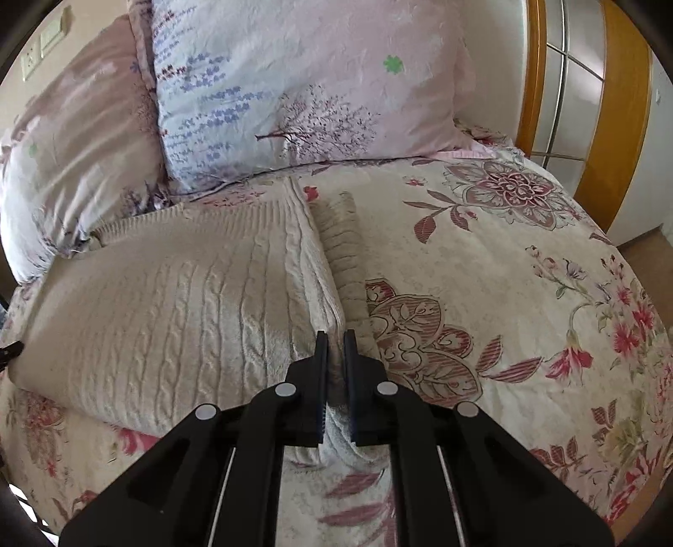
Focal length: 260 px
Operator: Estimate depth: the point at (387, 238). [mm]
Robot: 214mm.
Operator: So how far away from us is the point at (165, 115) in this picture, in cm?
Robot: Depth: 22.9cm.
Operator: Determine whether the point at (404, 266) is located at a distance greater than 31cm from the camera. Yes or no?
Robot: No
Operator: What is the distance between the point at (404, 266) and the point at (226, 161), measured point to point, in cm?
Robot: Estimated: 24.3cm.
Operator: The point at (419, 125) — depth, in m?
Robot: About 0.269m from the camera.
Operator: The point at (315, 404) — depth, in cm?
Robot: That's 7.6cm.
